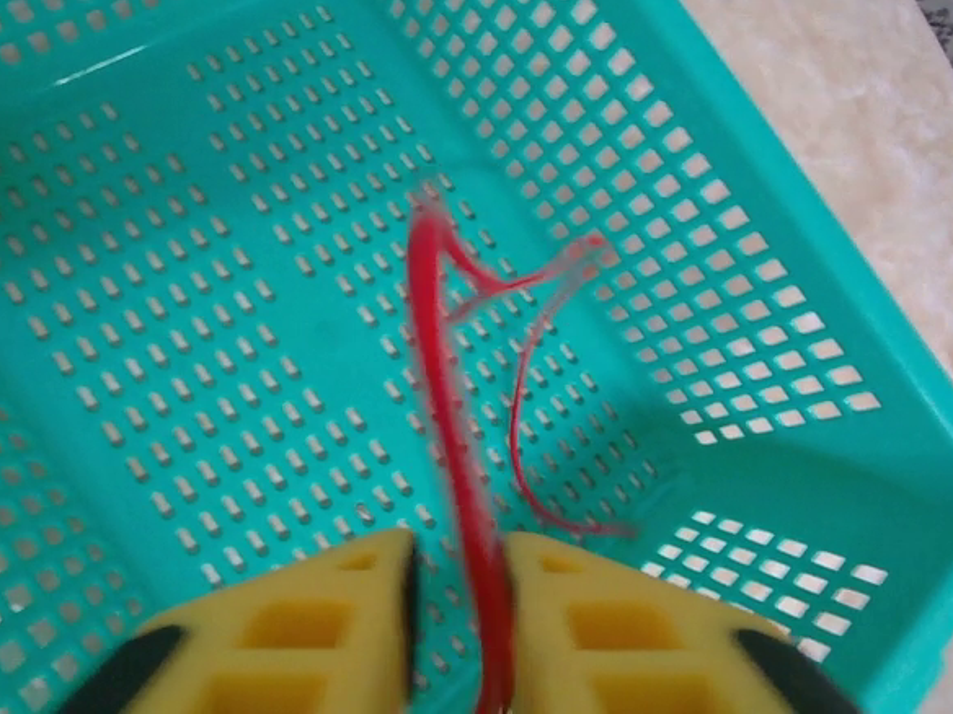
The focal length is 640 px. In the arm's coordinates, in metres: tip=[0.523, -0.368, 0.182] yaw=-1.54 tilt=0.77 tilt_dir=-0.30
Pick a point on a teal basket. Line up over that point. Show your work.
Teal basket: at (726, 471)
Where the gripper would land: (330, 525)
Gap right in the image ≈ 0.155 m
Gap up in the image ≈ 0.021 m
Image right, in the arm's axes = (cos(yaw), sin(yaw)) = (cos(-1.54), sin(-1.54)) = (0.031, -1.000)
Image up, in the arm's axes = (-sin(yaw), cos(yaw)) = (1.000, 0.031)
Move = gap right × image right + gap up × image up = 0.155 × (0.031, -1.000) + 0.021 × (1.000, 0.031) = (0.026, -0.154) m
Target = tip + move = (0.523, -0.368) + (0.026, -0.154) = (0.549, -0.522) m
Length of the move = √(0.026² + (-0.154)²) = 0.156 m
Already lined up (within 0.02 m)? 0.156 ≥ 0.02, so no
